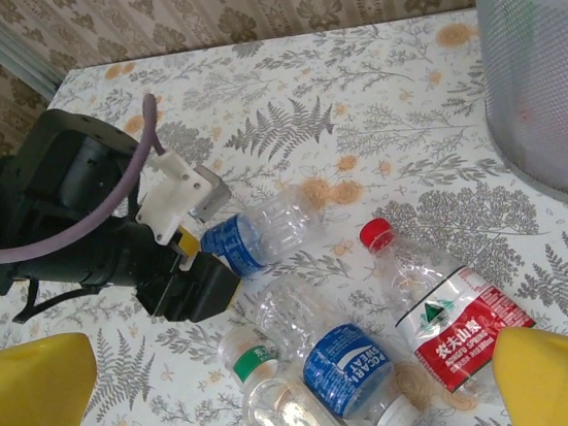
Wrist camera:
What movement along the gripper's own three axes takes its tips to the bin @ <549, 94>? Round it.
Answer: right 17 centimetres, then up 2 centimetres, then forward 20 centimetres
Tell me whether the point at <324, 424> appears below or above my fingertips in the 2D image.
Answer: below
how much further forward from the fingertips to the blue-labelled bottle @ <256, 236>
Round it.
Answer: about 29 centimetres
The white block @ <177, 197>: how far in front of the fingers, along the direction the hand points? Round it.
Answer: about 23 centimetres
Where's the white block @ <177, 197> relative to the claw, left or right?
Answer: left
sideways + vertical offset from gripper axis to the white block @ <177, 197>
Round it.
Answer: left 9 centimetres, then down 7 centimetres
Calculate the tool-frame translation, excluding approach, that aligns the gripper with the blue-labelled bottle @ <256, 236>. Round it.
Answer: left 3 centimetres, then down 14 centimetres
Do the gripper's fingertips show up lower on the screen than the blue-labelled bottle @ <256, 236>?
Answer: yes
